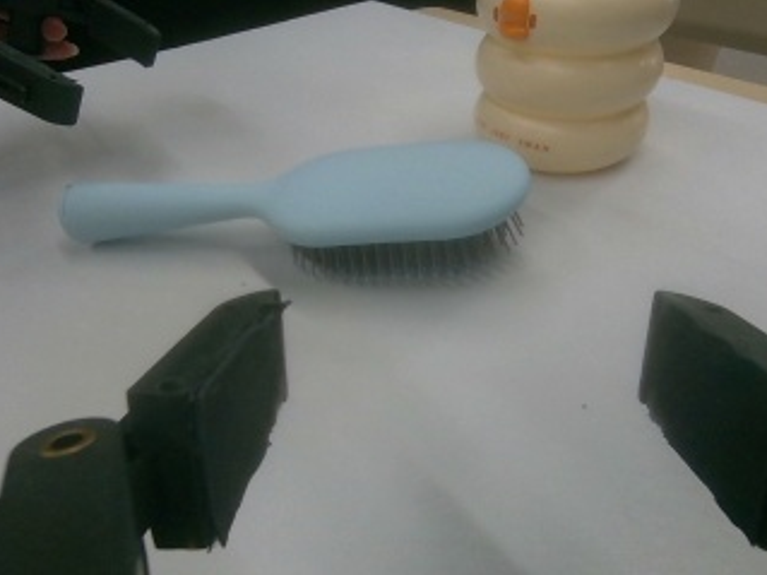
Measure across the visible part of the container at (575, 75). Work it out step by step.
Real span ~ 9.0 cm
Edges: (482, 86), (652, 86)
Span in the image = 652 - 482 = 170 px
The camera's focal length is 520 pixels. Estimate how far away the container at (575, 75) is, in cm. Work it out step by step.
Distance = focal length * real span / span in the image = 520 * 9.0 / 170 = 27.5 cm
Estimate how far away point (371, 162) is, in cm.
23.5
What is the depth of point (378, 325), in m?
0.217
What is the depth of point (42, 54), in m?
0.325
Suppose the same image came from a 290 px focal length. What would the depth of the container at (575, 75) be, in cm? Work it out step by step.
Distance = focal length * real span / span in the image = 290 * 9.0 / 170 = 15.4 cm
